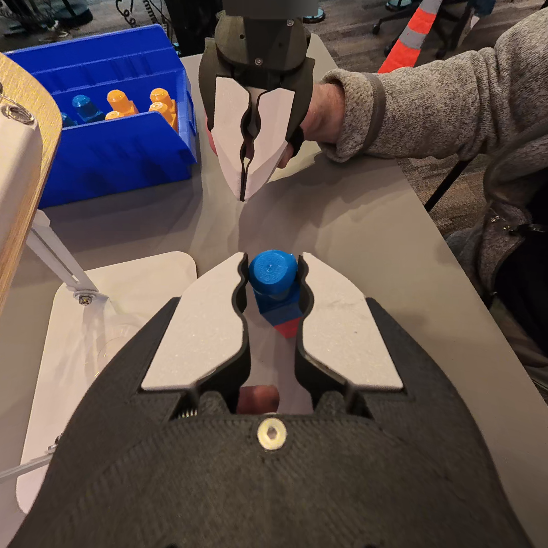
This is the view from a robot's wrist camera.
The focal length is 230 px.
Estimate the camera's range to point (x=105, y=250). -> 11.7 inches
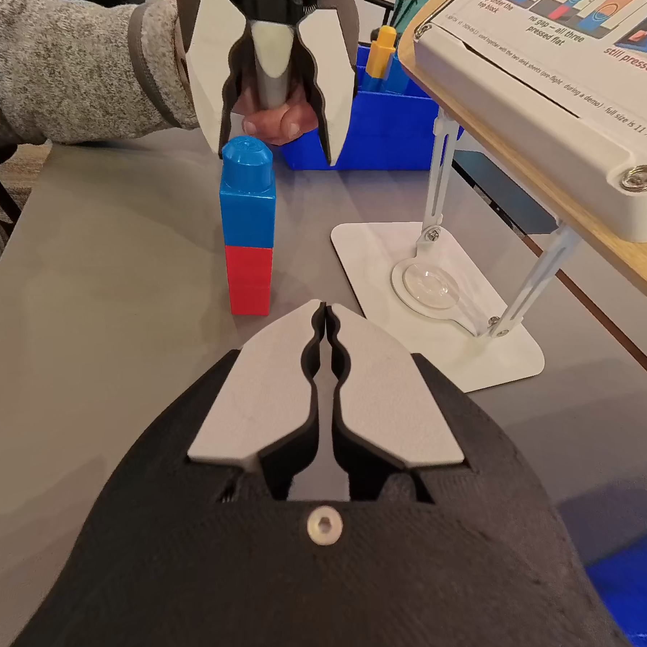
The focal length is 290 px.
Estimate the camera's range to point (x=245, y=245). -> 7.6 inches
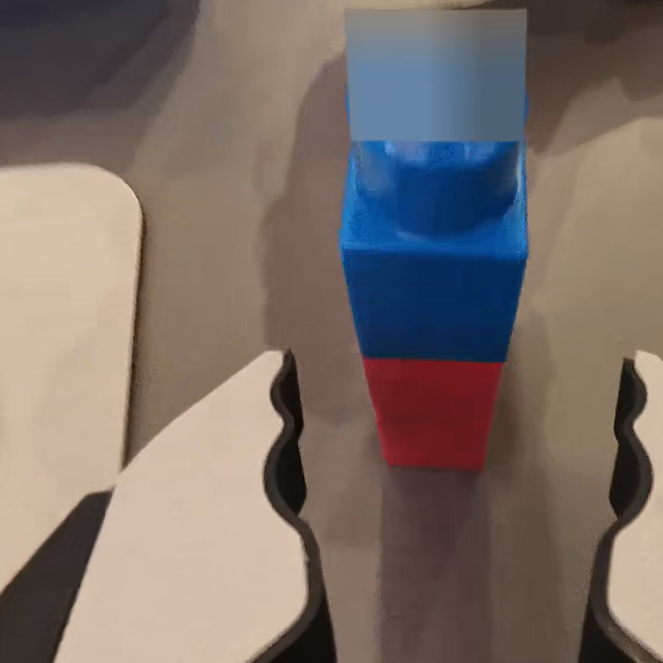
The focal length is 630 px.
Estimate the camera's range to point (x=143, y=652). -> 2.7 inches
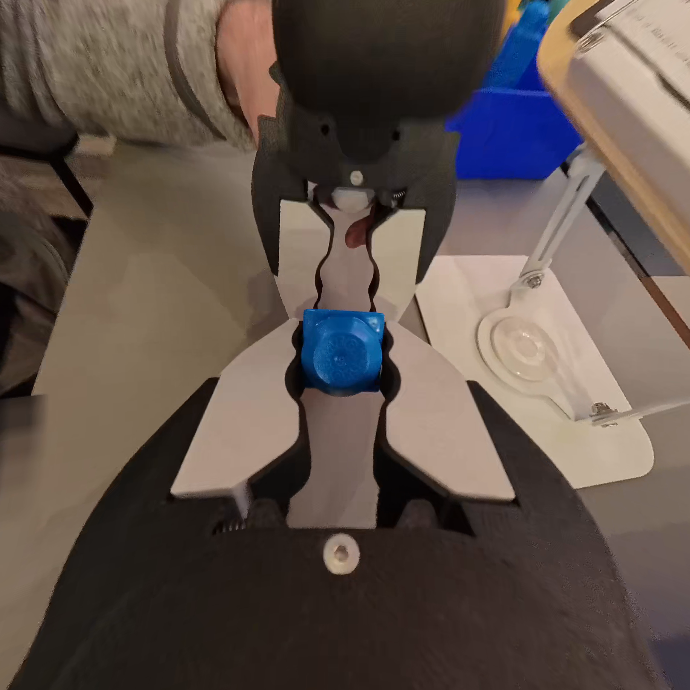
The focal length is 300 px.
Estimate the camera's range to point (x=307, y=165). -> 5.3 inches
